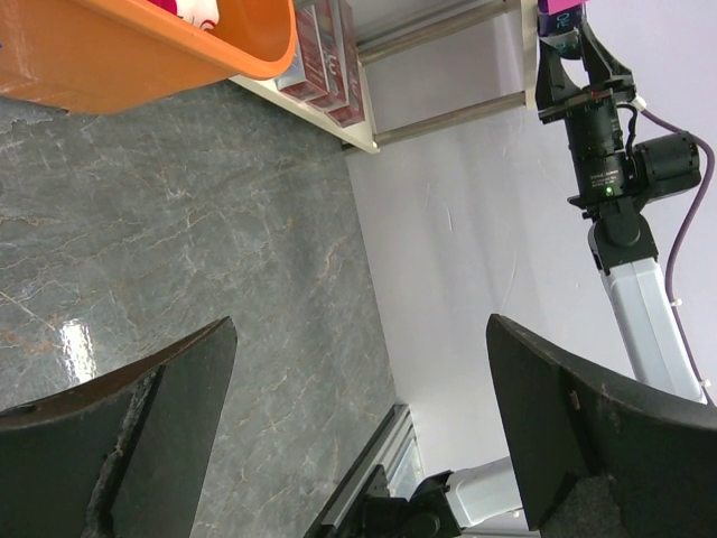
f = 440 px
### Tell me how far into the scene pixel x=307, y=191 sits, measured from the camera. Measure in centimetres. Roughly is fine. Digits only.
67

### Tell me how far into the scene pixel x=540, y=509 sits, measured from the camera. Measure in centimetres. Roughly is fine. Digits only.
10

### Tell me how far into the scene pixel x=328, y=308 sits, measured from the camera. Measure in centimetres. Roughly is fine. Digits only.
67

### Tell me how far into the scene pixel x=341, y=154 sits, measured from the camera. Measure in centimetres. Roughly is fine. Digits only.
83

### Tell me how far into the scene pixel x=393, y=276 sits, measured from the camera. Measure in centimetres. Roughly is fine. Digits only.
88

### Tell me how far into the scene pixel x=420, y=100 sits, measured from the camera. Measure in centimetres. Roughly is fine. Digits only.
82

